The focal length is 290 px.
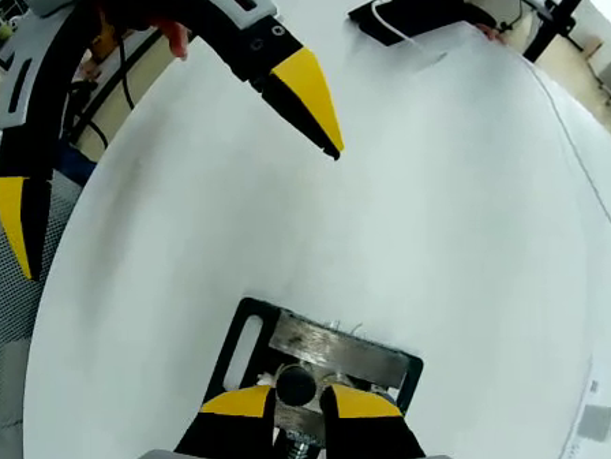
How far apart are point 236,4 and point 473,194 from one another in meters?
0.235

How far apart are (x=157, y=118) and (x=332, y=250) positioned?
203mm

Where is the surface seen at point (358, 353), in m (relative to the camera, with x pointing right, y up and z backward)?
(0.029, -0.067, -0.145)

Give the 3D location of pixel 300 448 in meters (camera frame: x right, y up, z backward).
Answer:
(-0.002, -0.124, -0.130)

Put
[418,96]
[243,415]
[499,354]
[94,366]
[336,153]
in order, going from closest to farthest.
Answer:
1. [243,415]
2. [336,153]
3. [94,366]
4. [499,354]
5. [418,96]

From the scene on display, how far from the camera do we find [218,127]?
0.766ft

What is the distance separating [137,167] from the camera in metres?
0.218

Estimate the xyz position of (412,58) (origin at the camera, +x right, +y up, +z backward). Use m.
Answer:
(0.127, 0.204, -0.282)

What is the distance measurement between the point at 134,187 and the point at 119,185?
0.018 meters

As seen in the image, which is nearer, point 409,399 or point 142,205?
point 409,399

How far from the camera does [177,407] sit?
0.163m

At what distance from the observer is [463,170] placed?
237mm

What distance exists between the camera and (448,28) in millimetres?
322

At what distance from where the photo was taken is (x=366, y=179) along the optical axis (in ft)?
0.738

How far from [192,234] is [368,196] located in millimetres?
137

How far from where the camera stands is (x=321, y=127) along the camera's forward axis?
0.116 m

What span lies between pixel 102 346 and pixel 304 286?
168mm

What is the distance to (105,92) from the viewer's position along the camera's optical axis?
41.09 inches

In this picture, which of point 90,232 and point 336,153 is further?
point 90,232

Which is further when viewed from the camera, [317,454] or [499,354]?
[499,354]

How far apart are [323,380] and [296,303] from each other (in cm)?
6.6

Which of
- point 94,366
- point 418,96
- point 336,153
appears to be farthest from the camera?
point 418,96

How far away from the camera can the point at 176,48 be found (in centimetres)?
13.9
